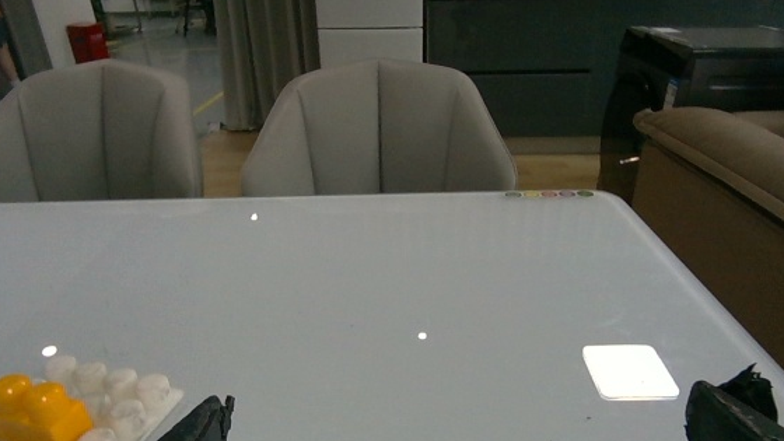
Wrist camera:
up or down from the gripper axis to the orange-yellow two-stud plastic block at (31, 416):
Down.
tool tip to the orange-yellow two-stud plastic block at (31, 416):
38.5 cm.
